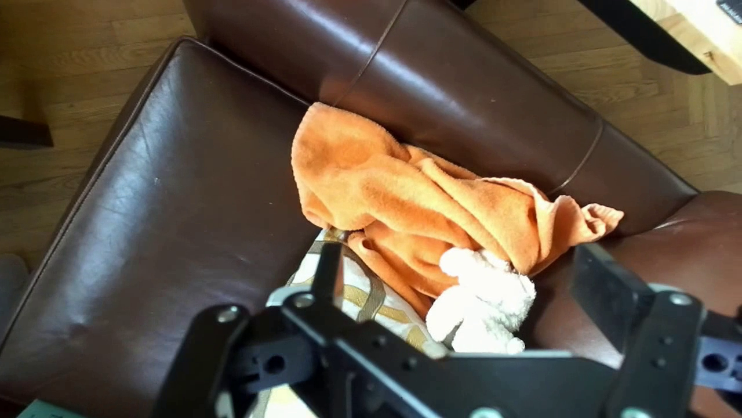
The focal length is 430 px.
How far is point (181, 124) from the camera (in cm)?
58.3
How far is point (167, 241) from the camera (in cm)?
60.0
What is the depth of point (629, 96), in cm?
116.2
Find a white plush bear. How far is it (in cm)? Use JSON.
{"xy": [483, 305], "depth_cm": 51.7}
